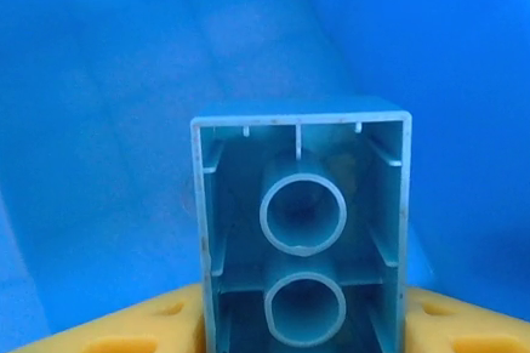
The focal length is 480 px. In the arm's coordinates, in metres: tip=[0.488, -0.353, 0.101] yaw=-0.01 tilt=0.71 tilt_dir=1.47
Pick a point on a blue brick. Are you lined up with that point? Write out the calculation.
Blue brick: at (303, 238)
Spot straight below the gripper: (302, 310)
Offset right in the picture ≈ -0.001 m
Offset up in the picture ≈ 0.013 m
Picture right, in the arm's axes = (cos(yaw), sin(yaw)) = (cos(-0.01), sin(-0.01)) = (1.000, -0.010)
Picture up, in the arm's axes = (-sin(yaw), cos(yaw)) = (0.010, 1.000)
Move = offset right × picture right + offset up × picture up = -0.001 × (1.000, -0.010) + 0.013 × (0.010, 1.000) = (-0.001, 0.013) m
New position = tip + move = (0.488, -0.353) + (-0.001, 0.013) = (0.487, -0.340) m
Distance to move = √((-0.001)² + 0.013²) = 0.013 m
Lined up (within 0.02 m)? 0.013 < 0.02, so yes
